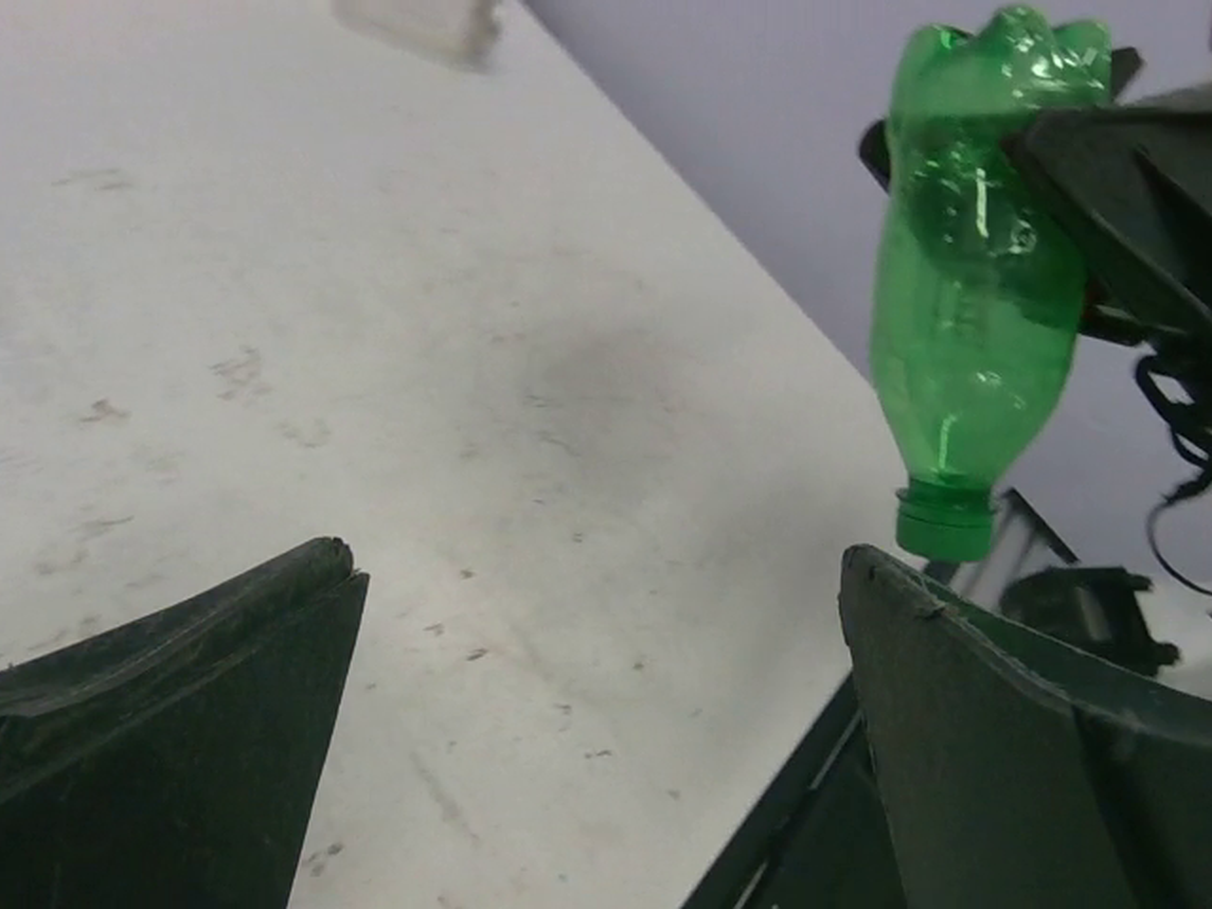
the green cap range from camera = 25.7cm
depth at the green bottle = 23.0cm
